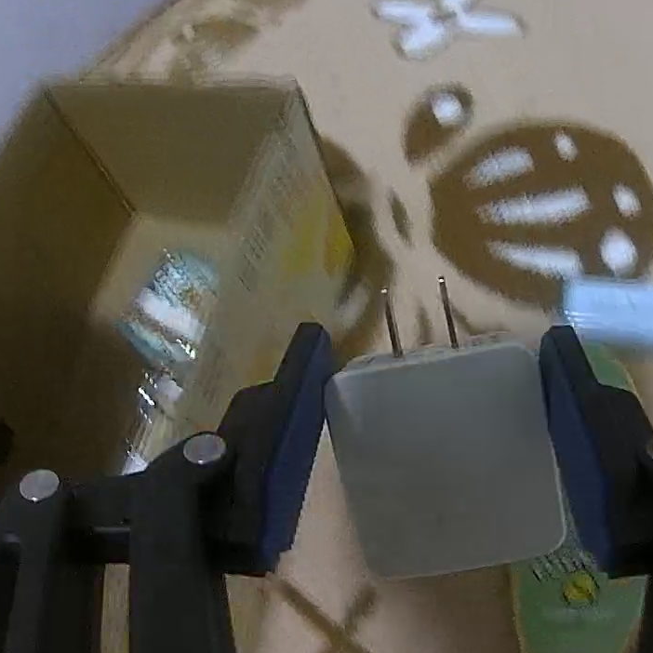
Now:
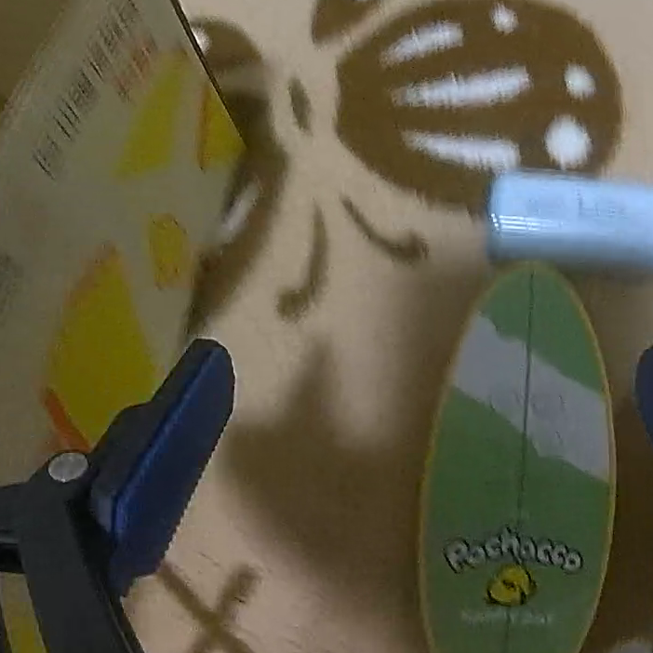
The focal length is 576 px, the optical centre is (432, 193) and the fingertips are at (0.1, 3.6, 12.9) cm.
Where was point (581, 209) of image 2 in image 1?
[631, 307]
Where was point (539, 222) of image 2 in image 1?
[600, 318]
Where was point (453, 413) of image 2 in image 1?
[535, 459]
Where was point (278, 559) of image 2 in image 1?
[396, 578]
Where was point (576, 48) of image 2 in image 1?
[623, 172]
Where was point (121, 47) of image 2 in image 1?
[287, 184]
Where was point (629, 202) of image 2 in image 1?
out of view
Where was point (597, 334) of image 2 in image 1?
[642, 400]
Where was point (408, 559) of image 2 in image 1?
[502, 571]
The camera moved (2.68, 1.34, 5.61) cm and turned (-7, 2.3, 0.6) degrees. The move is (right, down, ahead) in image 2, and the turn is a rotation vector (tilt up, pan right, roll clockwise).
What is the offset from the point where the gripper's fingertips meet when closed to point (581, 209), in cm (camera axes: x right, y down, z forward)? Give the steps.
Same point in image 1: (631, 307)
Lens distortion: too large to triangulate
Depth by eye ≈ 17.1 cm
Right of the camera = (x - centre x) × depth / focal length = (581 - 432) × 17.1 / 576 = 4.4 cm
Down from the camera = (y - centre y) × depth / focal length = (209 - 193) × 17.1 / 576 = 0.5 cm
Offset = (right, down, depth) - fingertips = (4.4, 0.5, 17.1) - (0.1, 3.6, 12.9) = (4.3, -3.1, 4.2) cm
Between the fingers? no
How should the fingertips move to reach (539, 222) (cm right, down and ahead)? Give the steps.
Same point in image 1: (600, 318)
Lens distortion: too large to triangulate
Depth by eye ≈ 17.1 cm
Right of the camera = (x - centre x) × depth / focal length = (539 - 432) × 17.1 / 576 = 3.2 cm
Down from the camera = (y - centre y) × depth / focal length = (222 - 193) × 17.1 / 576 = 0.9 cm
Offset = (right, down, depth) - fingertips = (3.2, 0.9, 17.1) - (0.1, 3.6, 12.9) = (3.1, -2.7, 4.2) cm
Between the fingers? no
